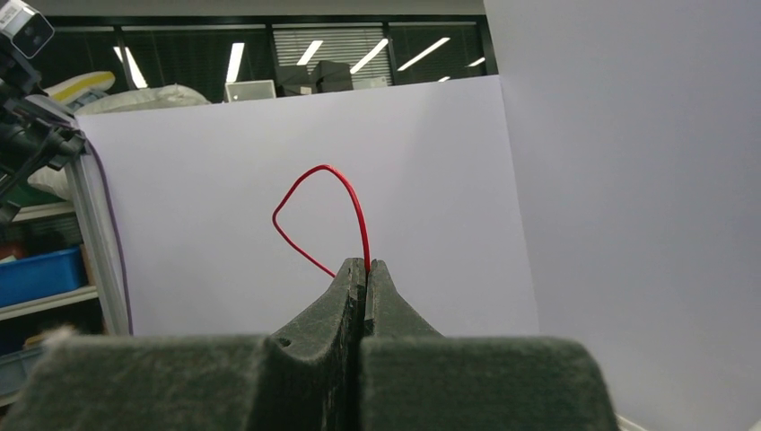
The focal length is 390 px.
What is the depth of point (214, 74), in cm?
247.5
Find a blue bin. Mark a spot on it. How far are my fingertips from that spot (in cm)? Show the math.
Where the fingertips would meet: at (368, 267), depth ≈ 14.9 cm
Blue bin: at (43, 276), depth ≈ 177.8 cm
Ahead = object depth − fingertip depth = 177.8 − 14.9 = 162.9 cm
Right of the fingertips ≈ -156.3 cm
Down from the fingertips ≈ 25.0 cm
Distance = √(ahead² + right² + down²) = √(162.9² + (-156.3)² + 25.0²) = 227.1 cm
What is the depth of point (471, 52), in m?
3.250
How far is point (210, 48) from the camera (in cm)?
246.2
